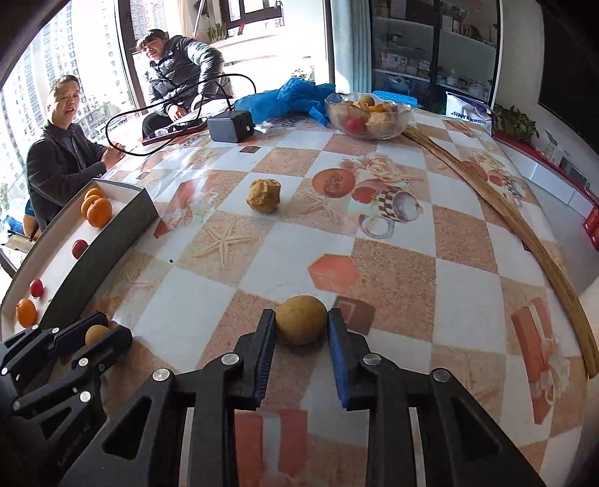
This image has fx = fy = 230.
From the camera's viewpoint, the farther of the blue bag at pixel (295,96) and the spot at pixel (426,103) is the spot at pixel (426,103).
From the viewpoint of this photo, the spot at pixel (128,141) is 130.0 cm away.
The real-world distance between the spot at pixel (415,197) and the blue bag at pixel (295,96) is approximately 27.0 cm.
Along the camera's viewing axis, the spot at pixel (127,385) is 10.2 cm out.
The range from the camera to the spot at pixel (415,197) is 19.5 cm.
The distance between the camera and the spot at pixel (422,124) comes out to 32.9 cm.
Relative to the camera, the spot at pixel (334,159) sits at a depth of 24.5 cm.
